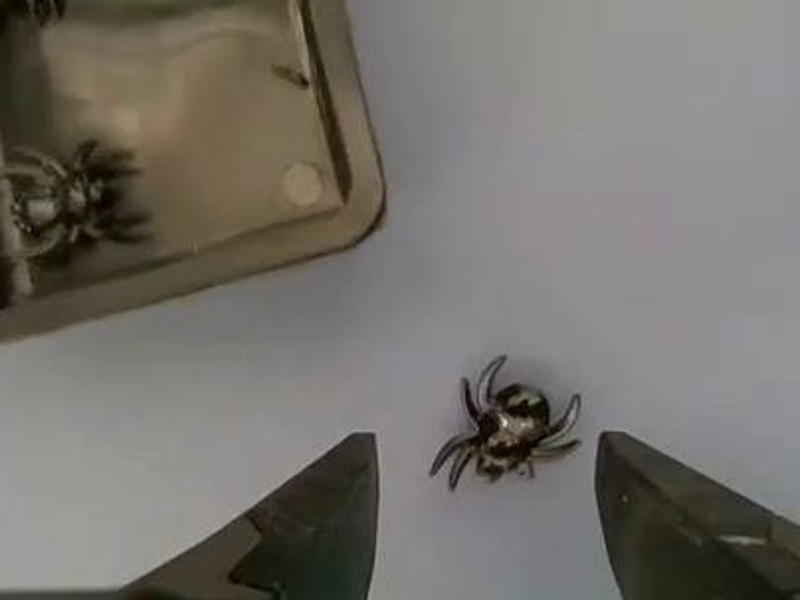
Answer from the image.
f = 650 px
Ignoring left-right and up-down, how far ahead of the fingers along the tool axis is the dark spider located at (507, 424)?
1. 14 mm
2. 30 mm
2.
